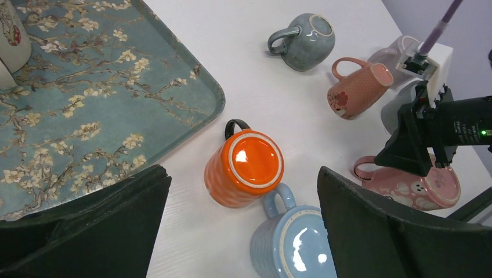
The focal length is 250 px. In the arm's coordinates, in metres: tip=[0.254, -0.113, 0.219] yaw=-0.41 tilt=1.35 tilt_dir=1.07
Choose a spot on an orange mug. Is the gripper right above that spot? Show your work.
Orange mug: at (245, 165)
Where the gripper would land: (186, 218)
Offset right in the picture ≈ 0.049 m
Offset up in the picture ≈ 0.053 m
Picture right, in the arm's axes = (cos(yaw), sin(yaw)) = (cos(-0.41), sin(-0.41)) = (0.917, -0.399)
Picture up, in the arm's axes = (-sin(yaw), cos(yaw)) = (0.399, 0.917)
Move = offset right × picture right + offset up × picture up = 0.049 × (0.917, -0.399) + 0.053 × (0.399, 0.917) = (0.066, 0.029) m
New position = tip + move = (0.254, -0.113) + (0.066, 0.029) = (0.320, -0.084) m
Length of the move = √(0.066² + 0.029²) = 0.072 m
Lined up (within 0.02 m)? 0.072 ≥ 0.02, so no
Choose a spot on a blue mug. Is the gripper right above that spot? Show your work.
Blue mug: at (289, 247)
Where the gripper would land: (186, 218)
Offset right in the picture ≈ 0.105 m
Offset up in the picture ≈ -0.035 m
Picture right, in the arm's axes = (cos(yaw), sin(yaw)) = (cos(-0.41), sin(-0.41)) = (0.917, -0.399)
Picture up, in the arm's axes = (-sin(yaw), cos(yaw)) = (0.399, 0.917)
Move = offset right × picture right + offset up × picture up = 0.105 × (0.917, -0.399) + (-0.035) × (0.399, 0.917) = (0.082, -0.074) m
New position = tip + move = (0.254, -0.113) + (0.082, -0.074) = (0.336, -0.187) m
Length of the move = √(0.082² + (-0.074)²) = 0.110 m
Lined up (within 0.02 m)? 0.110 ≥ 0.02, so no
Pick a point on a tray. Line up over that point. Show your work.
Tray: at (116, 95)
Where the gripper would land: (186, 218)
Offset right in the picture ≈ -0.117 m
Offset up in the picture ≈ 0.155 m
Picture right, in the arm's axes = (cos(yaw), sin(yaw)) = (cos(-0.41), sin(-0.41)) = (0.917, -0.399)
Picture up, in the arm's axes = (-sin(yaw), cos(yaw)) = (0.399, 0.917)
Move = offset right × picture right + offset up × picture up = -0.117 × (0.917, -0.399) + 0.155 × (0.399, 0.917) = (-0.045, 0.189) m
New position = tip + move = (0.254, -0.113) + (-0.045, 0.189) = (0.209, 0.076) m
Length of the move = √((-0.045)² + 0.189²) = 0.194 m
Lined up before moving (within 0.02 m)? 0.194 ≥ 0.02, so no
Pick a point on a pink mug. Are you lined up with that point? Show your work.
Pink mug: at (431, 192)
Where the gripper would land: (186, 218)
Offset right in the picture ≈ 0.326 m
Offset up in the picture ≈ 0.042 m
Picture right, in the arm's axes = (cos(yaw), sin(yaw)) = (cos(-0.41), sin(-0.41)) = (0.917, -0.399)
Picture up, in the arm's axes = (-sin(yaw), cos(yaw)) = (0.399, 0.917)
Move = offset right × picture right + offset up × picture up = 0.326 × (0.917, -0.399) + 0.042 × (0.399, 0.917) = (0.316, -0.092) m
New position = tip + move = (0.254, -0.113) + (0.316, -0.092) = (0.570, -0.205) m
Length of the move = √(0.316² + (-0.092)²) = 0.329 m
Lined up (within 0.02 m)? 0.329 ≥ 0.02, so no
